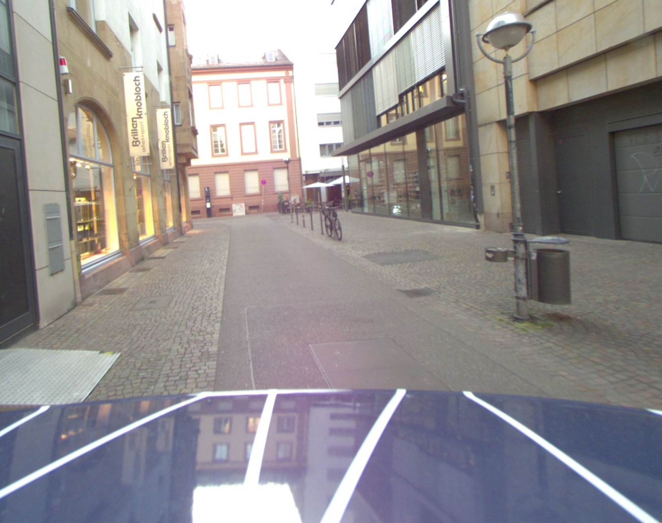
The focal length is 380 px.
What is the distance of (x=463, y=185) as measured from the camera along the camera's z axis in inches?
587

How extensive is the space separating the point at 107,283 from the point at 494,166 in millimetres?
10324

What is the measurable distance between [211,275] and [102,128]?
4.09m

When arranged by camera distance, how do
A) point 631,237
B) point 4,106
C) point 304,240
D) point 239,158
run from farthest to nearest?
point 239,158, point 304,240, point 631,237, point 4,106

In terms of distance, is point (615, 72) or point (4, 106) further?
point (615, 72)

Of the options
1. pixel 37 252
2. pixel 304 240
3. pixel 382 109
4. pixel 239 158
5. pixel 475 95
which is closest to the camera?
pixel 37 252

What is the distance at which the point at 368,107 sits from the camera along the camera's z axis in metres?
19.5

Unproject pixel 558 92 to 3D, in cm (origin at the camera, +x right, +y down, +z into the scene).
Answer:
(508, -388, 903)

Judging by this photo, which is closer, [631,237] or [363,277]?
[363,277]

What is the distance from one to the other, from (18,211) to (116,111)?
5.32 meters

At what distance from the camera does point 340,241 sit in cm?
1241

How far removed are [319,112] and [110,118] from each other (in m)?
28.8

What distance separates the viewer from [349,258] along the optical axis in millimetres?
10199

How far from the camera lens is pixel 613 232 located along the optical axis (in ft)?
30.0

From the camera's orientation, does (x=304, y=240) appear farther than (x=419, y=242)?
Yes

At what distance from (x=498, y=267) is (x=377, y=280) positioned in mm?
3331

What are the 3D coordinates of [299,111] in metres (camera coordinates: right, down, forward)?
(-2.98, -13.85, 33.64)

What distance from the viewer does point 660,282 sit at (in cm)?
665

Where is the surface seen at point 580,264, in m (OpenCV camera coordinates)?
(4.57, -0.03, 8.04)

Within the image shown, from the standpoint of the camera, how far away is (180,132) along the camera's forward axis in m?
16.3

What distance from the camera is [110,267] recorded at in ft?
25.5

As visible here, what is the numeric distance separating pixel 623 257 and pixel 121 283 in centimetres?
992

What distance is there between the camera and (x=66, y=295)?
518 cm
